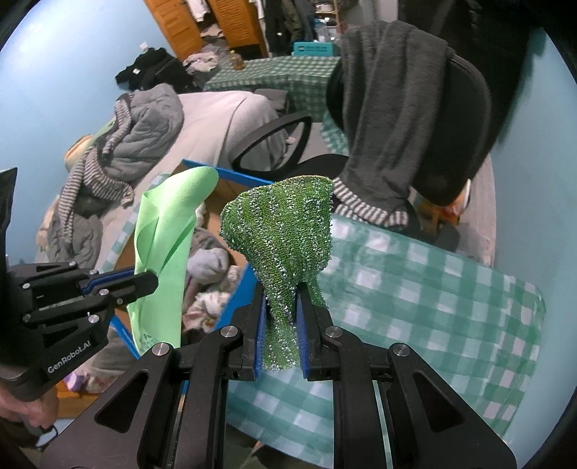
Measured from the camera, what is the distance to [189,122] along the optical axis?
1.078 m

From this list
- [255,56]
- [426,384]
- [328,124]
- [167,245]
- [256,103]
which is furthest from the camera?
[255,56]

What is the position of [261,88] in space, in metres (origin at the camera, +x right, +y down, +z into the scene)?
(-0.129, -1.046, 1.361)

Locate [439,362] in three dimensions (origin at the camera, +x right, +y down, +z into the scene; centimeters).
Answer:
(23.4, 18.8, 22.1)

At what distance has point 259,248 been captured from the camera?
0.103 meters

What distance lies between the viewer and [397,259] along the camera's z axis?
0.305 meters

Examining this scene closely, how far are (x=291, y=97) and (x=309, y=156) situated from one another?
47.1 cm

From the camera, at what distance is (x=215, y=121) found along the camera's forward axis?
100.4 centimetres

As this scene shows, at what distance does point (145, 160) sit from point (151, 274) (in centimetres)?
107.4

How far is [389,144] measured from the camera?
474mm

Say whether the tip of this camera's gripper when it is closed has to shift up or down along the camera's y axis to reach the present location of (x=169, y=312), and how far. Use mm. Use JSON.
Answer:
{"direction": "down", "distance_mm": 33}

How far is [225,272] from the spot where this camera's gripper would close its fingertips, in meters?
0.193

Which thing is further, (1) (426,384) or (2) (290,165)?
(2) (290,165)

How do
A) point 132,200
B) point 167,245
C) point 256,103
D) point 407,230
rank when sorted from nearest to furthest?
point 167,245
point 407,230
point 132,200
point 256,103

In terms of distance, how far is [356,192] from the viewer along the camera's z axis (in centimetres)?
60.6

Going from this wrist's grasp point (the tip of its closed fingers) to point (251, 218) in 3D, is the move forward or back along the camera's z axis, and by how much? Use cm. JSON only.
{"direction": "back", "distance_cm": 2.3}

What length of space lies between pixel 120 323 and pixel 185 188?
0.909 ft

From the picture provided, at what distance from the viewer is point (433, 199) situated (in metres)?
0.450

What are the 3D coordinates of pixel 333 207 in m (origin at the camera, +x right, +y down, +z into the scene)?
(0.154, -0.076, 0.619)

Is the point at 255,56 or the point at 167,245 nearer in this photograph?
the point at 167,245

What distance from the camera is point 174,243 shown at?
0.539 ft

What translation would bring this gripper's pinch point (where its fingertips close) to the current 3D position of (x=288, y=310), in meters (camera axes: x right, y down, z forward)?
(0.003, 0.001, -0.026)

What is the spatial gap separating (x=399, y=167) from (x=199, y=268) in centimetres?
50.7

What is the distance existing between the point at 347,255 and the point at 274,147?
1095 mm

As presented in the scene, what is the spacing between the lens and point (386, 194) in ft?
1.810

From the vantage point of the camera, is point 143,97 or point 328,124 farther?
point 328,124

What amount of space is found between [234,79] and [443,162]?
64.64 inches
